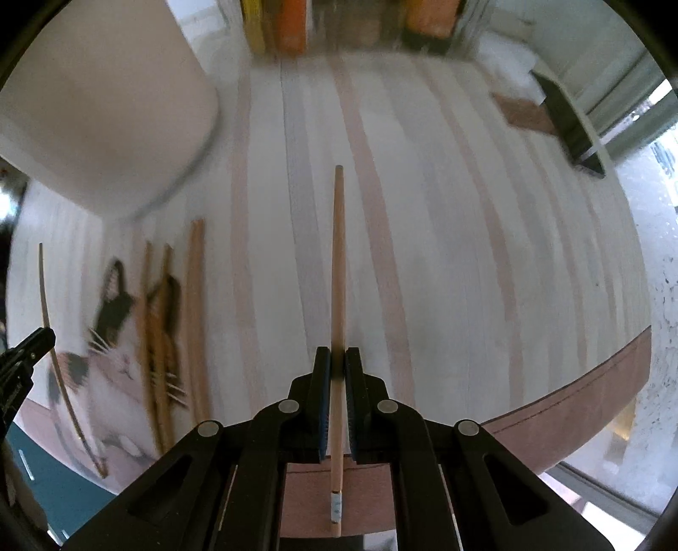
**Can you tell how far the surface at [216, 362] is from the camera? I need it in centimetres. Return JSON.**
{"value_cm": 14.9}

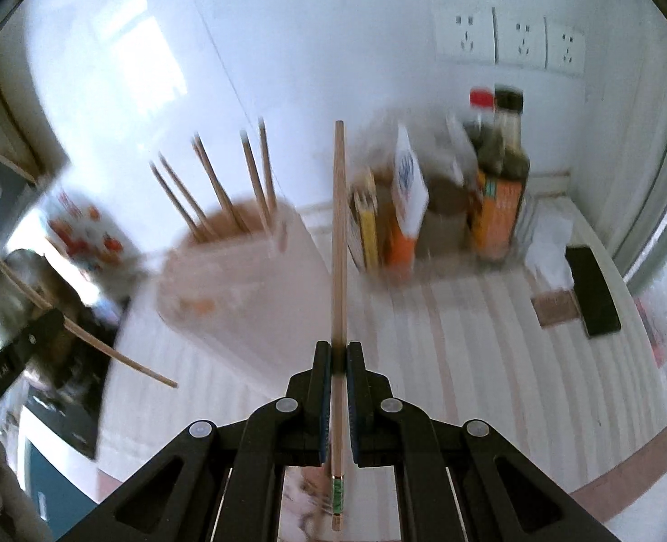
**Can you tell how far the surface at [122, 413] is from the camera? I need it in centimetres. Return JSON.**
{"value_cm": 35.0}

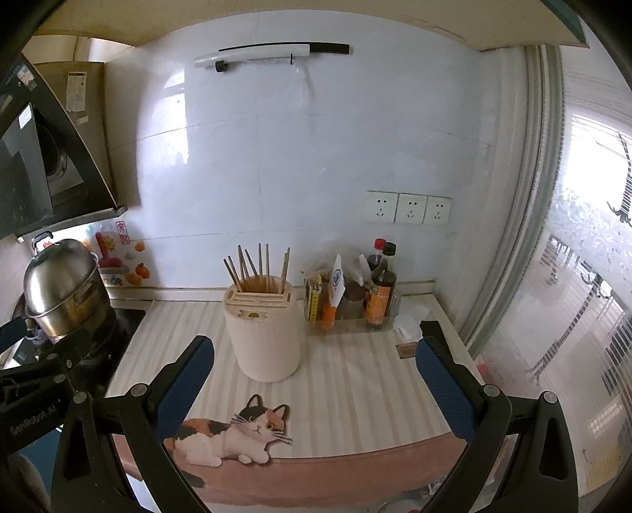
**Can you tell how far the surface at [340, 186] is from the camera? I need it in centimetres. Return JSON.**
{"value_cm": 56.5}

